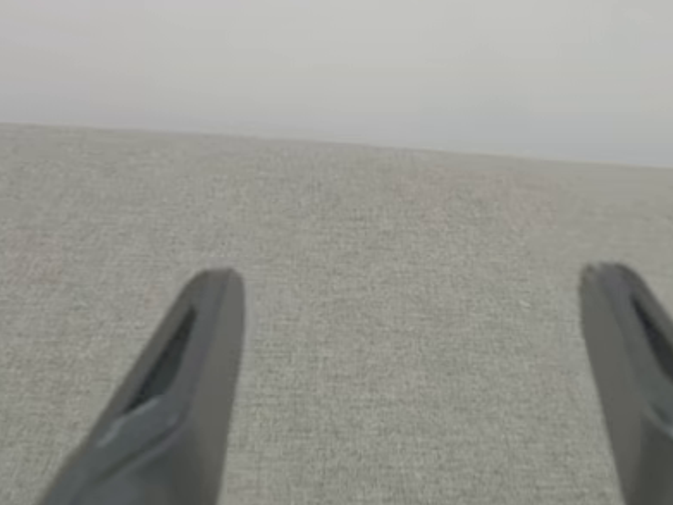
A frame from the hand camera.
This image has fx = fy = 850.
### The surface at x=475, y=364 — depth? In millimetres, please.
314

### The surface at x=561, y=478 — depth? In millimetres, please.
271

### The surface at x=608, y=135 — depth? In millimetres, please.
656

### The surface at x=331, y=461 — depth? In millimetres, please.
276

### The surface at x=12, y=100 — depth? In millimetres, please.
618

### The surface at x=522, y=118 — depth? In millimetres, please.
645

